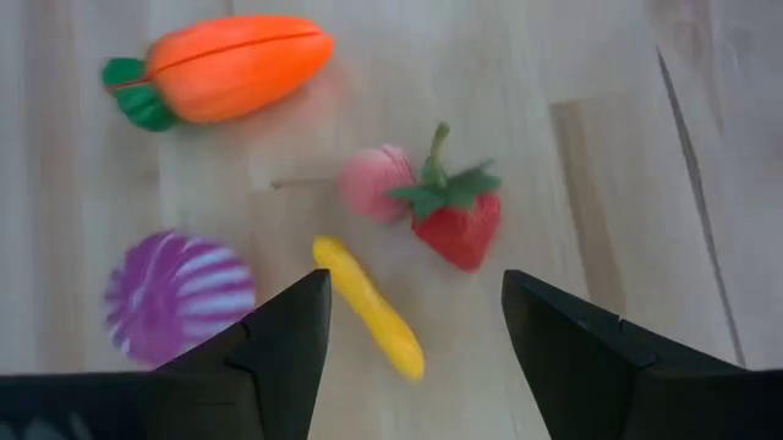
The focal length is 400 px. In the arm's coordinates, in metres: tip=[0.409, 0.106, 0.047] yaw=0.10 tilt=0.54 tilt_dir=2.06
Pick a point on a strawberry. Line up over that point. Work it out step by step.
Strawberry: at (459, 220)
Spot straight below the gripper: (445, 285)
Offset right in the picture ≈ 0.007 m
Offset up in the picture ≈ 0.022 m
Picture right, in the arm's axes = (cos(yaw), sin(yaw)) = (cos(0.10), sin(0.10)) = (0.995, 0.100)
Picture up, in the arm's axes = (-sin(yaw), cos(yaw)) = (-0.100, 0.995)
Move = offset right · picture right + offset up · picture up = 0.007 · (0.995, 0.100) + 0.022 · (-0.100, 0.995) = (0.005, 0.023) m
Target = tip + move = (0.409, 0.106) + (0.005, 0.023) = (0.414, 0.129) m
Length of the move = √(0.005² + 0.023²) = 0.024 m
Already lined up (within 0.02 m)? 0.024 ≥ 0.02, so no
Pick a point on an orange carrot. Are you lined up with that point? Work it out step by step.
Orange carrot: at (226, 67)
Spot straight below the gripper: (445, 285)
Offset right in the picture ≈ -0.080 m
Offset up in the picture ≈ 0.083 m
Picture right, in the arm's axes = (cos(yaw), sin(yaw)) = (cos(0.10), sin(0.10)) = (0.995, 0.100)
Picture up, in the arm's axes = (-sin(yaw), cos(yaw)) = (-0.100, 0.995)
Move = offset right · picture right + offset up · picture up = -0.080 · (0.995, 0.100) + 0.083 · (-0.100, 0.995) = (-0.088, 0.075) m
Target = tip + move = (0.409, 0.106) + (-0.088, 0.075) = (0.321, 0.181) m
Length of the move = √((-0.088)² + 0.075²) = 0.116 m
Lined up (within 0.02 m)? 0.116 ≥ 0.02, so no
